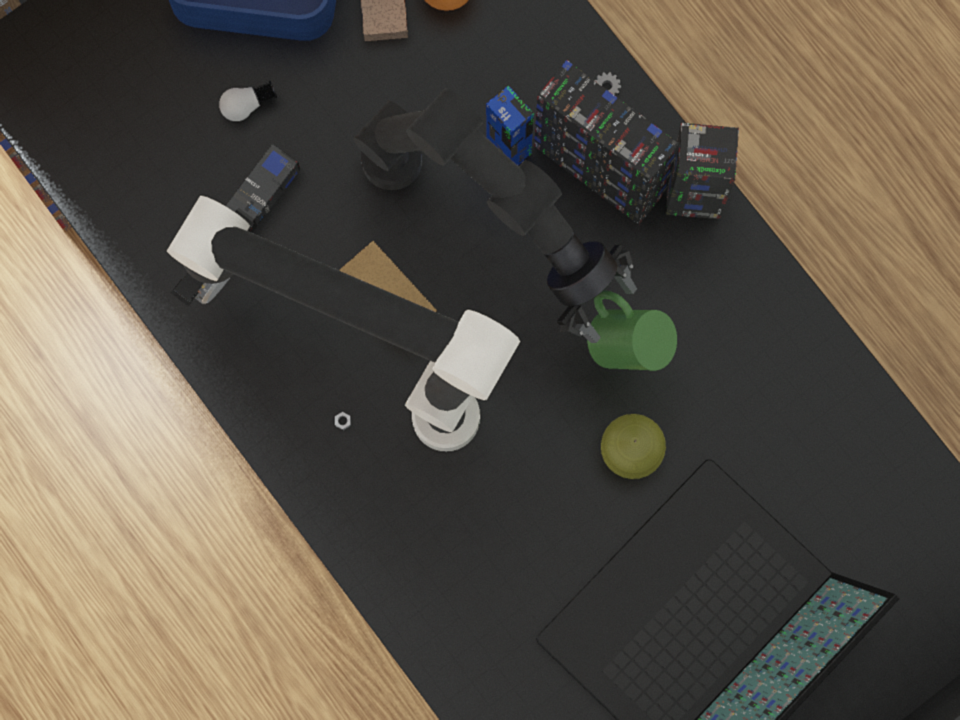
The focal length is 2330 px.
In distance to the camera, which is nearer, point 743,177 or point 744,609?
point 744,609

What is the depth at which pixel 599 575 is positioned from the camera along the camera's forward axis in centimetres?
295.6

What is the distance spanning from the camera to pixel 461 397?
8.680ft

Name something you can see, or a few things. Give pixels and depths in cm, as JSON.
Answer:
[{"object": "box", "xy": [510, 125], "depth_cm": 289.0}]

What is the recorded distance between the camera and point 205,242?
2.593 m

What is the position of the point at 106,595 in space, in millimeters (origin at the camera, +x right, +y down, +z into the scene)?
(-624, 394, 3897)

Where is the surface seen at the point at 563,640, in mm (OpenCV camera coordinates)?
(105, 354, 2940)

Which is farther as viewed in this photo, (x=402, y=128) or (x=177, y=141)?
(x=177, y=141)

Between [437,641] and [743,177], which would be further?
[743,177]

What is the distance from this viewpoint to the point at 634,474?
115.71 inches

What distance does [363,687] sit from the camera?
3866 millimetres

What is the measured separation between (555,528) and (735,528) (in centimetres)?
22.9

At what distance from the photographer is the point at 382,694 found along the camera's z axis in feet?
12.677

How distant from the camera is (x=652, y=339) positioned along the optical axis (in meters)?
2.820

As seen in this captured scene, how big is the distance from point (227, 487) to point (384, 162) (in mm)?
1145

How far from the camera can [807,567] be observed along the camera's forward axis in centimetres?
295.7

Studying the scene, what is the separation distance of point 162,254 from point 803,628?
95.6cm

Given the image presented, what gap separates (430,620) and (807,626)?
0.474m
